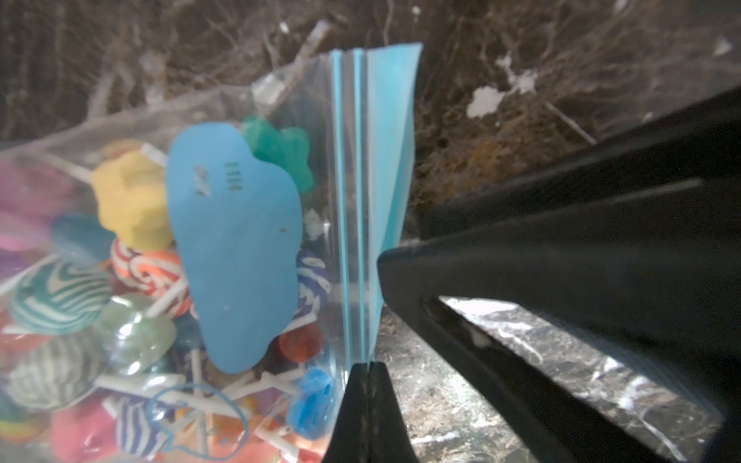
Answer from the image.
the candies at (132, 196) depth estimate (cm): 6.5
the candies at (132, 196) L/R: left
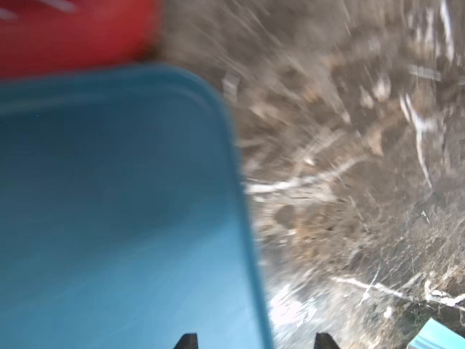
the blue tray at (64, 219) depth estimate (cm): 13.8
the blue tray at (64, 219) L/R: left
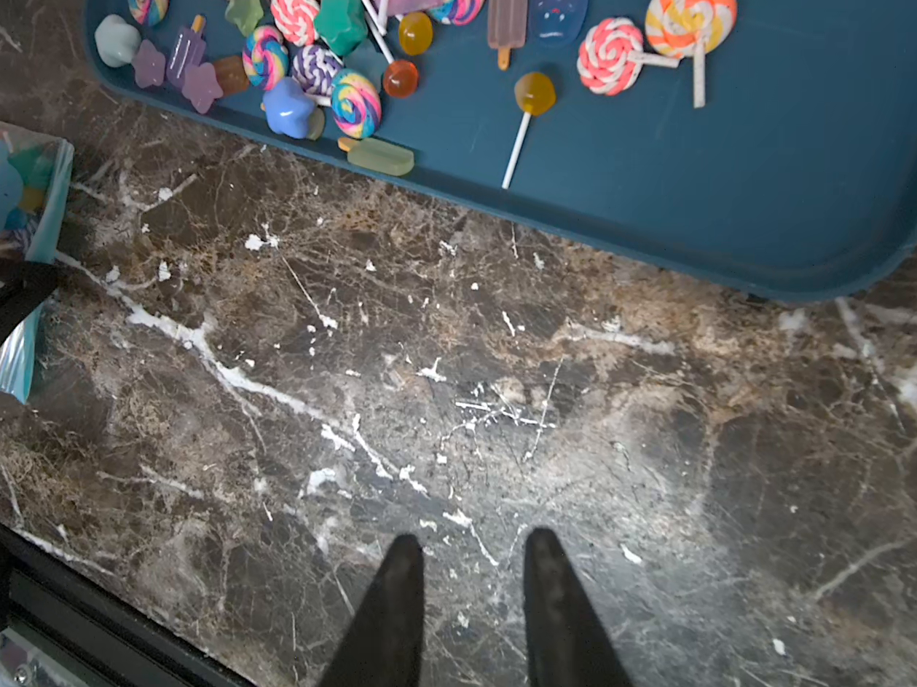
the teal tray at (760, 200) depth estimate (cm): 17.0
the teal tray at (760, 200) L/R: right
